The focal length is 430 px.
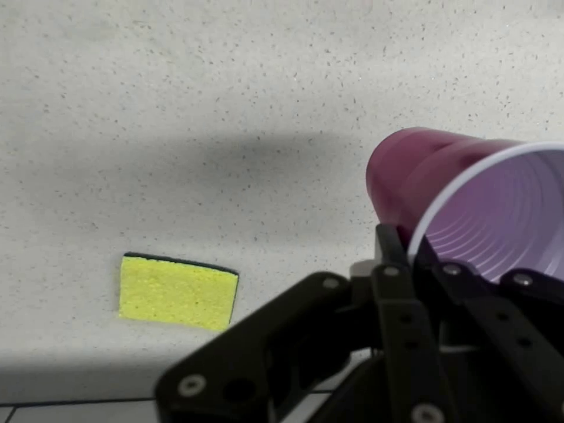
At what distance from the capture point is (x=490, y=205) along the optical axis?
0.215 metres

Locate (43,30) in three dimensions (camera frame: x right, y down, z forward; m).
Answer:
(-0.174, -0.133, 0.333)

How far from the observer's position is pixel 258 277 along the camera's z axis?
44.4 cm

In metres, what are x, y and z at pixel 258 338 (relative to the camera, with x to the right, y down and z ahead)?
(-0.005, 0.029, 0.100)

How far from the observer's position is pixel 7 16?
33.0 centimetres

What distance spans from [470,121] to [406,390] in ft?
1.105

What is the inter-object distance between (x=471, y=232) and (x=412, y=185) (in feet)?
0.257

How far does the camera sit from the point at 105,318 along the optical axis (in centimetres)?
47.2

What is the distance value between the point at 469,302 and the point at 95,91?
1.113 feet

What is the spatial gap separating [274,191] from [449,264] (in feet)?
0.909

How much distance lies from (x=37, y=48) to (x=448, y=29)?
311 mm

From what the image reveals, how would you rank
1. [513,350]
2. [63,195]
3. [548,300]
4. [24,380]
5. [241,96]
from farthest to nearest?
[24,380] → [63,195] → [241,96] → [548,300] → [513,350]

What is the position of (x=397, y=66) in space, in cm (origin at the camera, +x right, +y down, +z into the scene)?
(9.2, -11.6, 33.8)

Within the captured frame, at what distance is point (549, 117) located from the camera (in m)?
0.354

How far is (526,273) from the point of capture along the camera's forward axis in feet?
0.381

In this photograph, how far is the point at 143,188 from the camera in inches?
15.59

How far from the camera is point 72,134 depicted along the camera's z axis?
0.374 m

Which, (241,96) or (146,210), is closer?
(241,96)

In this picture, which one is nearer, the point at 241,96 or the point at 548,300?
the point at 548,300

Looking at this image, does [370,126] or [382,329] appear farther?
[370,126]

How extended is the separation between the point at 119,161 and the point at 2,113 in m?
0.093

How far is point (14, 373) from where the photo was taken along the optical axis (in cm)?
51.3

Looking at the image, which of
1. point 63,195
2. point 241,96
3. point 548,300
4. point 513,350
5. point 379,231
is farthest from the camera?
point 63,195
